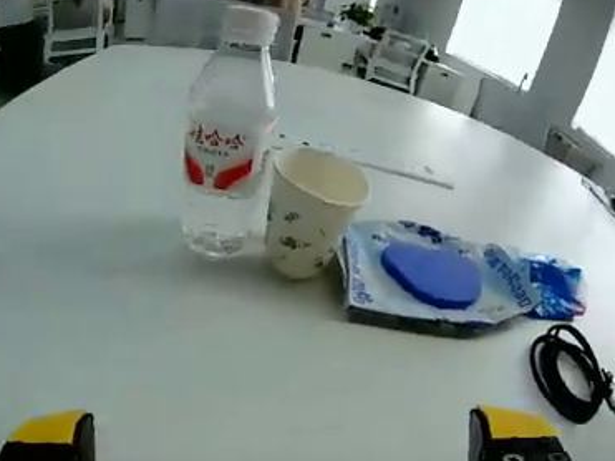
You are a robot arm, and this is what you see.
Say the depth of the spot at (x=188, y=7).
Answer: Approximately 86.9 cm.
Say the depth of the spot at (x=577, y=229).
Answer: Approximately 58.8 cm.
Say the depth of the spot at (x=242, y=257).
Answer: Approximately 26.9 cm.
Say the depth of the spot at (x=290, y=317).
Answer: Approximately 23.6 cm.
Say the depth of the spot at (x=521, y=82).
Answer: Approximately 265.2 cm.
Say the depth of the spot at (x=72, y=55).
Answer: Approximately 195.4 cm.
